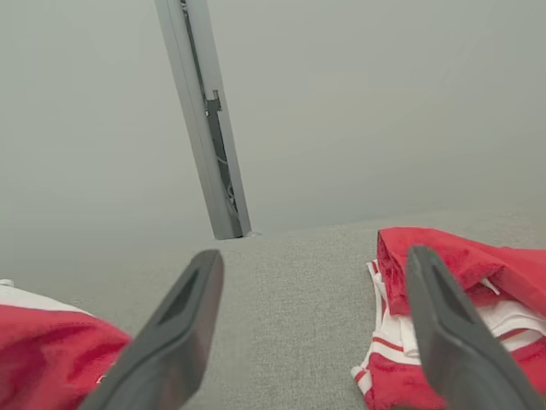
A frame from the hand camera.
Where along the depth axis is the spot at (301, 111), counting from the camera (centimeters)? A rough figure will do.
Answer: 76
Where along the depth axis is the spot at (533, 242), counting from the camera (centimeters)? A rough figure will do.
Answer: 43
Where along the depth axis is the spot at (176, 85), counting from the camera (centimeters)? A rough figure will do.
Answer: 74
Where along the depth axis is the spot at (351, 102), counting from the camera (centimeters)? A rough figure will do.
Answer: 75
